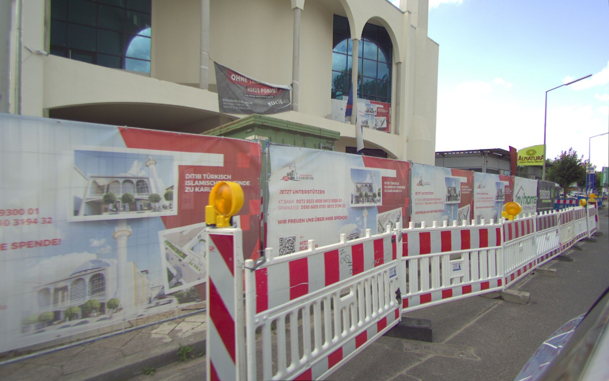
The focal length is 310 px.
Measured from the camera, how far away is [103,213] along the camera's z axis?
2.78 meters

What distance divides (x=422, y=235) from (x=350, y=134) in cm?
1030

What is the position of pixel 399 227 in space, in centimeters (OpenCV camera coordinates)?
(186, 74, 591)

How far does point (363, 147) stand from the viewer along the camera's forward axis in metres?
19.0

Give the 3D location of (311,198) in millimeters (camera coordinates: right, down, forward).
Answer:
(154, 157, 4342)

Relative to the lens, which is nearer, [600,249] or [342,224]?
[342,224]

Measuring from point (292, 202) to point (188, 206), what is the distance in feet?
4.53

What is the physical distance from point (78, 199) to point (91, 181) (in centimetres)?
18

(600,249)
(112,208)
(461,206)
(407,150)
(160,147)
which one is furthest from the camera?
(407,150)

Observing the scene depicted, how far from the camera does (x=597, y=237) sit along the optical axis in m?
10.8

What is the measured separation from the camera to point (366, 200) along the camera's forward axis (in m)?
5.13

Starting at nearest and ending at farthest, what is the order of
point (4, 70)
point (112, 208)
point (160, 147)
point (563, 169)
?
point (112, 208) < point (160, 147) < point (4, 70) < point (563, 169)

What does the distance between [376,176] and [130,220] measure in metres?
3.80

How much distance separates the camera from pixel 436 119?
23.4 m

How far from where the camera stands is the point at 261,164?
151 inches

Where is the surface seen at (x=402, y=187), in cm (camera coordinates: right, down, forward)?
(191, 2, 591)

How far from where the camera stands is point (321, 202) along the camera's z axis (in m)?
4.46

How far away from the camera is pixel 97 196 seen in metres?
2.72

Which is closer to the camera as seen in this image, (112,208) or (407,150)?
(112,208)

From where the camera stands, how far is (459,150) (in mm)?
30715

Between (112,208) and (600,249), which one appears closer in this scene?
(112,208)

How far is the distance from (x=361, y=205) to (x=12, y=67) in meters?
4.74

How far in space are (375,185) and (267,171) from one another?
2.23 metres
